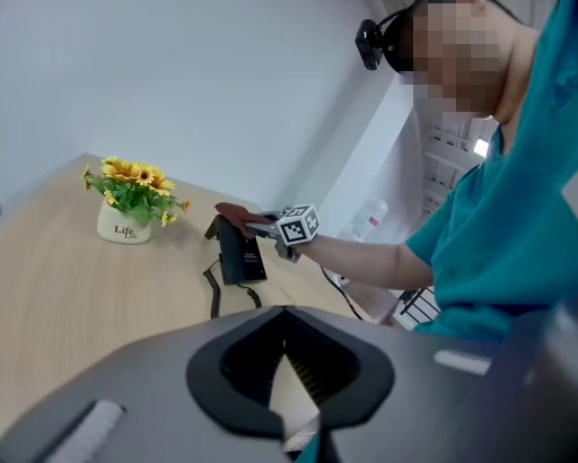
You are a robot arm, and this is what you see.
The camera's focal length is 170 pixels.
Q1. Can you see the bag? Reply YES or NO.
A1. NO

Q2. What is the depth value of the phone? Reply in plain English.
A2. Maybe 42.2cm.

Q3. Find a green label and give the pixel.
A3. I can't tell, because I don't see any green label.

